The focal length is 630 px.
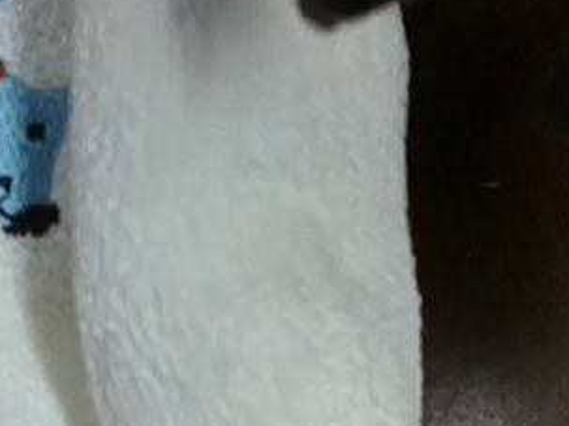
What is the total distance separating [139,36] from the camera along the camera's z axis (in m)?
0.067

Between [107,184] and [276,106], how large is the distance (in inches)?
0.78

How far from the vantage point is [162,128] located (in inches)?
2.61

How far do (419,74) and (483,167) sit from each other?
0.068 feet

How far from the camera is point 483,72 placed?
0.116 meters

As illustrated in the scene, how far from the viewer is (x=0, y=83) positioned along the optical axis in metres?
0.076

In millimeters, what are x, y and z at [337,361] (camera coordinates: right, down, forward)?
(5, 15, 62)

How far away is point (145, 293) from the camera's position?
0.063 metres

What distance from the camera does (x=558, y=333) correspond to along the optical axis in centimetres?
11.0

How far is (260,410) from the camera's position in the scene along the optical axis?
0.194ft

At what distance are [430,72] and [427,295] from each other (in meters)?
0.041

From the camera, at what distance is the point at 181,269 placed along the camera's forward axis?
0.063 m

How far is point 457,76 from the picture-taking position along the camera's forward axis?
0.115 meters

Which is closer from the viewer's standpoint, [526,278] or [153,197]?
[153,197]

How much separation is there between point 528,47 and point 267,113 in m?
0.076

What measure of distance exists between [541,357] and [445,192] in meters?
0.036

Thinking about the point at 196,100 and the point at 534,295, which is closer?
the point at 196,100

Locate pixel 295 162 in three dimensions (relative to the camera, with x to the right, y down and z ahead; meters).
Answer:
(0.001, -0.005, 0.068)

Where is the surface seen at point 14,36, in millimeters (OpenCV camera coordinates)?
(-36, -24, 77)

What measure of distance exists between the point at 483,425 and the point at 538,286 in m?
0.028
